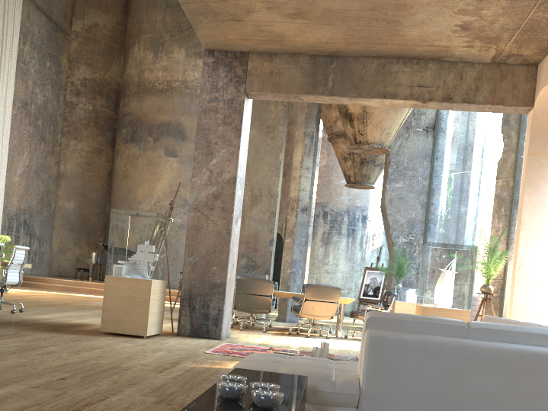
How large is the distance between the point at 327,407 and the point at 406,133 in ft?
41.4

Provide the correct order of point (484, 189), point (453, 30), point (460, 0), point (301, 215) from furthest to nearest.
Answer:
point (484, 189) → point (301, 215) → point (453, 30) → point (460, 0)

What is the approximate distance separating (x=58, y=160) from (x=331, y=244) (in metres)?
9.99

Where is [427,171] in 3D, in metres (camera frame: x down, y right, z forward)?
(-0.73, 3.39, 15.24)

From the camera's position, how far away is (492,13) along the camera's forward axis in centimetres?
745

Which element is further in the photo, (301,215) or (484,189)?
(484,189)

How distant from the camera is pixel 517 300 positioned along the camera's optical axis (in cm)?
855

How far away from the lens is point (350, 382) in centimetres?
337

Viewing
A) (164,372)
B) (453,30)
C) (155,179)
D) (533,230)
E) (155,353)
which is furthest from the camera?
(155,179)

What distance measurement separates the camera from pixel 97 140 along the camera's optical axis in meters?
24.5

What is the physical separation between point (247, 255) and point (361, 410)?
12.6 meters

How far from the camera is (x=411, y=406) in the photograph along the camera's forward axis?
3.31 metres

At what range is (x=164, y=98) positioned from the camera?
23.3 meters

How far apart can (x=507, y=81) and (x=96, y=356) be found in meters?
6.13

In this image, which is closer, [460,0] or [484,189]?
[460,0]

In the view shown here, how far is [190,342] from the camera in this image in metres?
8.04

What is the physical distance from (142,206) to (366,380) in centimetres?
2031

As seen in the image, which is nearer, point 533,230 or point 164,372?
point 164,372

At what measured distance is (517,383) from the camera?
3.28 meters

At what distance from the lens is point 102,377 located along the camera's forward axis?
15.7 ft

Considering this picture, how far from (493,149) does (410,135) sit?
2.62 metres

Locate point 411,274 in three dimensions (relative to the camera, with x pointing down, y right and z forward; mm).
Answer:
(1548, 3056, 14980)

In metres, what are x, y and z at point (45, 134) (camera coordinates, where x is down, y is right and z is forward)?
(-2.35, -7.63, 22.43)
